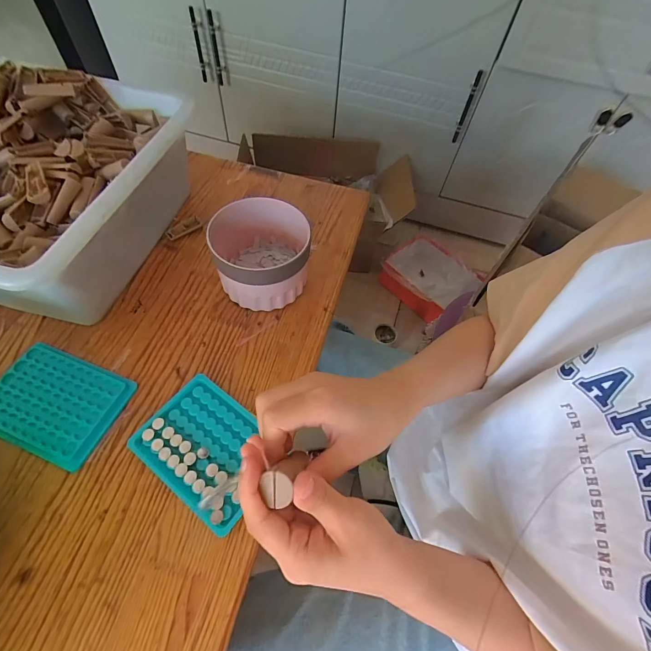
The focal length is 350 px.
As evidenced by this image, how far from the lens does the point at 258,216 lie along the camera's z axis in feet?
1.401

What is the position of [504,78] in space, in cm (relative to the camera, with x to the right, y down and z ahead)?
(39.1, -53.9, 76.4)

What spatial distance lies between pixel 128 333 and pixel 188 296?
0.080 metres

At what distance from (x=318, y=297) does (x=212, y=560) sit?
0.292 m

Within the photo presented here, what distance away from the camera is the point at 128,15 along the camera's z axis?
97.7 centimetres

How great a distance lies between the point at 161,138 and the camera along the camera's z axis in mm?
389

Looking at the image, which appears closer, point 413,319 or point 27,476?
point 27,476

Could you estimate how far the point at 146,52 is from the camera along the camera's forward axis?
1.057 metres

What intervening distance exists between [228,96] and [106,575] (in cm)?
124.1

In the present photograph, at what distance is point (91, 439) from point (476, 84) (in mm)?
981

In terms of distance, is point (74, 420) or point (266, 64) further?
point (266, 64)

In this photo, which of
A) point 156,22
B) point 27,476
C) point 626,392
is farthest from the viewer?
point 156,22

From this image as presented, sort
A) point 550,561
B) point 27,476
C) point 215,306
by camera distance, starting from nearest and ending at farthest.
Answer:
point 550,561
point 27,476
point 215,306

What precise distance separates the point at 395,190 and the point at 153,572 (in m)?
1.073

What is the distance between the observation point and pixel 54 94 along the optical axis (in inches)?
15.80

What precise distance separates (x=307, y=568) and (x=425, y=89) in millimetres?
1062

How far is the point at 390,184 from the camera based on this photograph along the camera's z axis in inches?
42.07

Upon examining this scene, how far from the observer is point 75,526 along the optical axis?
30.3 centimetres

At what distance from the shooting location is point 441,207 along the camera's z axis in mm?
1148

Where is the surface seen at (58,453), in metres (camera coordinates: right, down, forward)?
(-0.247, 0.119, 0.323)

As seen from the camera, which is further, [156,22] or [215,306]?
[156,22]

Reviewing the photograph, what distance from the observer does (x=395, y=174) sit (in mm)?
1041

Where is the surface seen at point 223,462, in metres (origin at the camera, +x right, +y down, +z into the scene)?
(-0.097, 0.131, 0.333)
